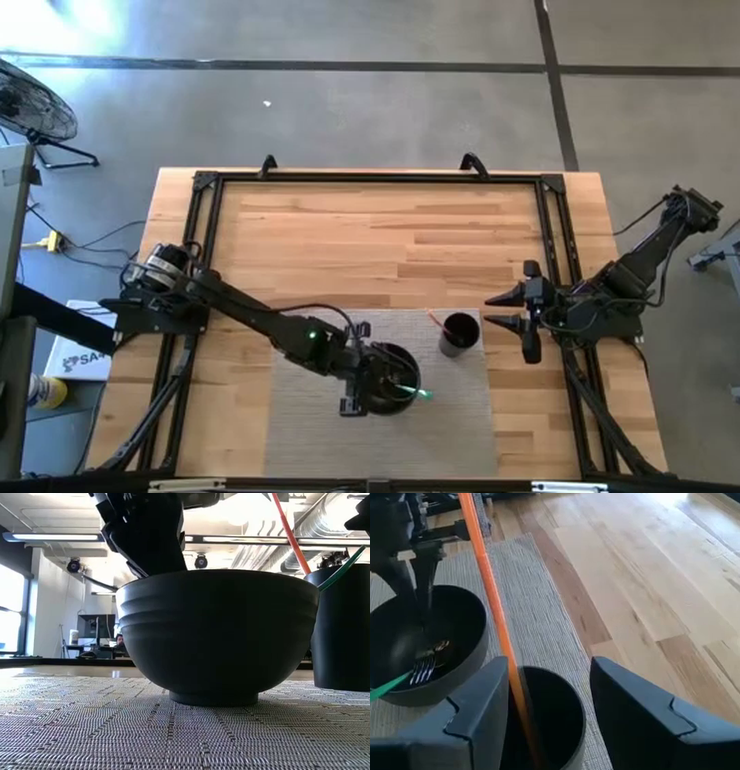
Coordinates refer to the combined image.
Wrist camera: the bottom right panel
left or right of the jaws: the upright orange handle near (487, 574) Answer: left
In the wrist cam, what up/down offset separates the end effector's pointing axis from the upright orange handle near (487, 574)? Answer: up 0.5 in
